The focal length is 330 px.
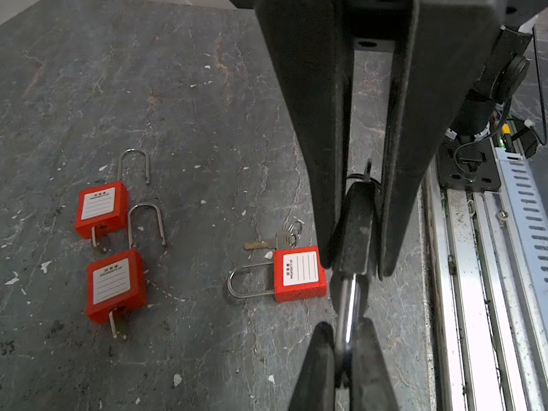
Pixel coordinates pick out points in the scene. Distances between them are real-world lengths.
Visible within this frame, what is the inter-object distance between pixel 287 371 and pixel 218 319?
0.072 meters

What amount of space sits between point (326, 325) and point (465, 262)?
10.96 inches

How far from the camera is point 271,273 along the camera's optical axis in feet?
1.088

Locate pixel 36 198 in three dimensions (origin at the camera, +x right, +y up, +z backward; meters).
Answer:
(-0.245, 0.012, -0.417)

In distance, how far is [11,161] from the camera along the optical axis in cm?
45.3

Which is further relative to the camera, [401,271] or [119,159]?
[119,159]

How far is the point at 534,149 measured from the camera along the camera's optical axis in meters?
0.365

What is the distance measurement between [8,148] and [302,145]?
0.495m

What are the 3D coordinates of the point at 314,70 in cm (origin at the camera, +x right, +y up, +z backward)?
(1.0, 3.0, -7.5)

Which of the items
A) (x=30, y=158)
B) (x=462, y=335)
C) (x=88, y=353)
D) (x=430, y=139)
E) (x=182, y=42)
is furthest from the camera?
(x=182, y=42)

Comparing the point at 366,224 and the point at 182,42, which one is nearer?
the point at 366,224

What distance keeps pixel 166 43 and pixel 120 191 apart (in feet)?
1.029

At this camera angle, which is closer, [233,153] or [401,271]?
[401,271]

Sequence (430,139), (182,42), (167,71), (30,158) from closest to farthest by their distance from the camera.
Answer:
(430,139) < (30,158) < (167,71) < (182,42)

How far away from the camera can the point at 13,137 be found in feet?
1.561

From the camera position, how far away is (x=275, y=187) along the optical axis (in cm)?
38.6

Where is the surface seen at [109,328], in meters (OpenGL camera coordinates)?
(-0.130, -0.092, -0.327)

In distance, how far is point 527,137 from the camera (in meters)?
0.375

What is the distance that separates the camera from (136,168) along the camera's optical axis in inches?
16.77

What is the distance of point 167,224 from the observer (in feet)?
1.242

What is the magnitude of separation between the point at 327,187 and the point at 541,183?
38.9cm

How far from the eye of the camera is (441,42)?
63 mm

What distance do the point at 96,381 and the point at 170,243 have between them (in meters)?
0.112
